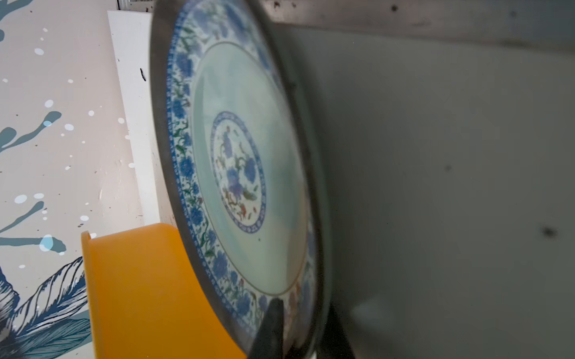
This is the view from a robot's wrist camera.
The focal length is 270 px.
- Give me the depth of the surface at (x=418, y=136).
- About 5.9 cm.
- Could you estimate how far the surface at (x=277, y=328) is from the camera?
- About 8.3 cm.
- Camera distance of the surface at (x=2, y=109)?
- About 38.3 cm.
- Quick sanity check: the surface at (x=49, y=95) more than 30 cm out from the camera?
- Yes.
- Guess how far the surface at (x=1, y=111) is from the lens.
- About 38.3 cm.
